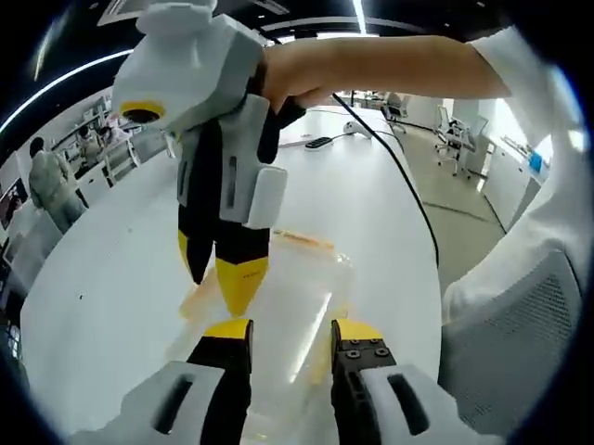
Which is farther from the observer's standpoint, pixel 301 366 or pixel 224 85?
pixel 301 366

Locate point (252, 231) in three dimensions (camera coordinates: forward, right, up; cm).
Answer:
(10.3, -2.2, -0.1)

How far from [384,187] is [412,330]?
0.30 metres

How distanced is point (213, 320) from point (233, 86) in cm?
23.0

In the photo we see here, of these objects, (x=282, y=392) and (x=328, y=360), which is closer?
(x=282, y=392)

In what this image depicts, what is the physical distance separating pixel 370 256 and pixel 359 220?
78 millimetres

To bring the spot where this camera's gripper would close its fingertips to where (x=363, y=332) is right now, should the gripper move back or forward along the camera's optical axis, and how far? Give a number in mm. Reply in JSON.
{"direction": "back", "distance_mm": 34}

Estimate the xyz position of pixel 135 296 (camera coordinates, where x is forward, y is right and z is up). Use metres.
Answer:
(0.224, -0.253, -0.106)

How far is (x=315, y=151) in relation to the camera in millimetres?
558

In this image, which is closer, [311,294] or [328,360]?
[328,360]

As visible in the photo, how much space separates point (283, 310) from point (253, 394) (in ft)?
0.34

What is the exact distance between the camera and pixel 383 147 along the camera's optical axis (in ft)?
1.88

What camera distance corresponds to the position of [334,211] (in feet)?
1.10

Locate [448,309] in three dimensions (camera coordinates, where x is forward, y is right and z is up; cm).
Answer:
(18.7, 20.8, -10.7)

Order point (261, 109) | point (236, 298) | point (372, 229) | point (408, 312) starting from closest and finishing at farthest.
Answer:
point (261, 109), point (236, 298), point (408, 312), point (372, 229)

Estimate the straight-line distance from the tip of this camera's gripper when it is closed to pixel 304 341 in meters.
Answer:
0.09

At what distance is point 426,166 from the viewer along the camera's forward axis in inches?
88.22

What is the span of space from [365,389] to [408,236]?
0.28 m

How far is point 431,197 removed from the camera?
1692 millimetres

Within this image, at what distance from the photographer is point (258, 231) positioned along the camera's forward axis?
0.345 feet

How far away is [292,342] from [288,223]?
0.618 ft

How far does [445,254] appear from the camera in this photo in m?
1.17

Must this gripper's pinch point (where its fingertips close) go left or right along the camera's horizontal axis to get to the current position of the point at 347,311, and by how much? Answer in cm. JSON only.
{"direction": "right", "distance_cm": 6.2}

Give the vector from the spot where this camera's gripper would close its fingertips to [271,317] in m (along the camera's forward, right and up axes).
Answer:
(0.081, -0.023, -0.049)

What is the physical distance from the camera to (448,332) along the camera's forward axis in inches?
6.26

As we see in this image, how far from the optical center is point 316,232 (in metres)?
0.30

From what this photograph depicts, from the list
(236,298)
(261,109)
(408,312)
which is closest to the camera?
(261,109)
